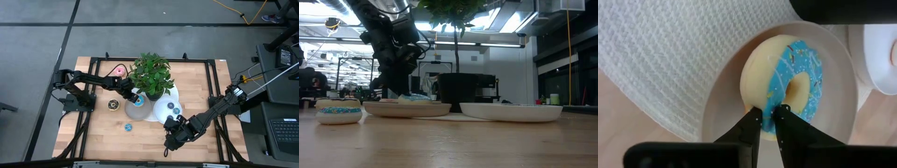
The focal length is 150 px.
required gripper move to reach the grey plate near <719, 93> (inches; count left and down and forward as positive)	[+1.3, -0.4, +0.3]
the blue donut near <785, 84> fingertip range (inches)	1.0
